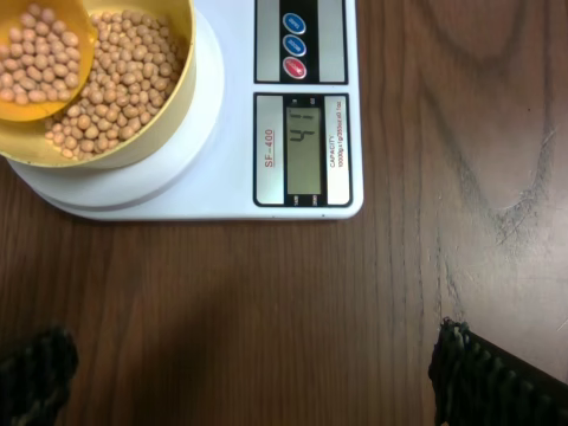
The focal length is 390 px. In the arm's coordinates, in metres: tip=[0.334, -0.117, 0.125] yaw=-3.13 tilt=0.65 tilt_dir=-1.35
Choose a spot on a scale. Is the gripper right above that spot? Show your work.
Scale: pixel (257, 160)
Spot straight below the gripper: (287, 313)
Offset right in the picture ≈ -0.016 m
Offset up in the picture ≈ 0.084 m
Picture right, in the arm's axes = (cos(yaw), sin(yaw)) = (cos(-3.13), sin(-3.13)) = (-1.000, -0.012)
Picture up, in the arm's axes = (-sin(yaw), cos(yaw)) = (0.012, -1.000)
Move = offset right * picture right + offset up * picture up = -0.016 * (-1.000, -0.012) + 0.084 * (0.012, -1.000) = (0.017, -0.084) m
New position = tip + move = (0.334, -0.117) + (0.017, -0.084) = (0.351, -0.201) m
Length of the move = sqrt(0.017^2 + (-0.084)^2) = 0.086 m
Lined up (within 0.02 m)? 0.086 >= 0.02, so no
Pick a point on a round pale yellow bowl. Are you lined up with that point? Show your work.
Round pale yellow bowl: pixel (14, 140)
Spot straight below the gripper: (287, 313)
Offset right in the picture ≈ -0.127 m
Offset up in the picture ≈ 0.082 m
Picture right, in the arm's axes = (cos(yaw), sin(yaw)) = (cos(-3.13), sin(-3.13)) = (-1.000, -0.012)
Picture up, in the arm's axes = (-sin(yaw), cos(yaw)) = (0.012, -1.000)
Move = offset right * picture right + offset up * picture up = -0.127 * (-1.000, -0.012) + 0.082 * (0.012, -1.000) = (0.128, -0.080) m
New position = tip + move = (0.334, -0.117) + (0.128, -0.080) = (0.462, -0.197) m
Length of the move = sqrt(0.128^2 + (-0.080)^2) = 0.151 m
Lined up (within 0.02 m)? 0.151 >= 0.02, so no
